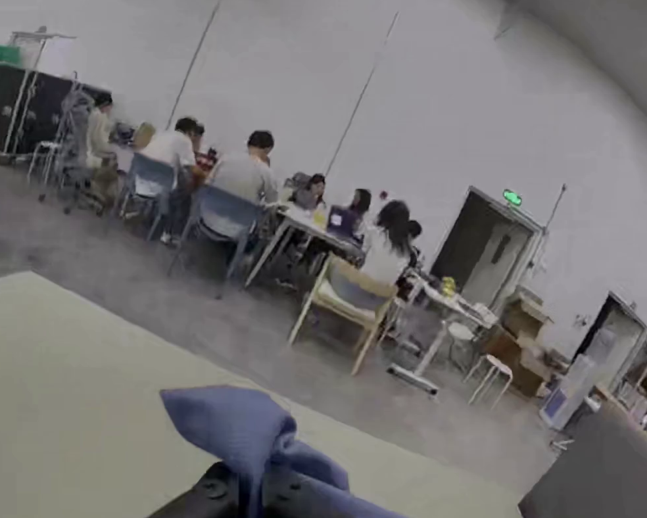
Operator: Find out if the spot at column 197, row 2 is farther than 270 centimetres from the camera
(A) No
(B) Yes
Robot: B
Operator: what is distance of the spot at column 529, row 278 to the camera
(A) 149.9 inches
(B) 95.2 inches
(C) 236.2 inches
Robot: C
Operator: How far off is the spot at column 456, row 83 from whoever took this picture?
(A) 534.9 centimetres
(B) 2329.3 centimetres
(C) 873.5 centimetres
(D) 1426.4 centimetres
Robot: A
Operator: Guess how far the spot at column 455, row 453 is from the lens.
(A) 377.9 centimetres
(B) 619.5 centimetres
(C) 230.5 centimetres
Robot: C
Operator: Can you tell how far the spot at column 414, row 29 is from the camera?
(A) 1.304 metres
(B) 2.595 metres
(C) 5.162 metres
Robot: C
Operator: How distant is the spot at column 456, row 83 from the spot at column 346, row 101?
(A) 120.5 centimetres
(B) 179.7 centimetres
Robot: B
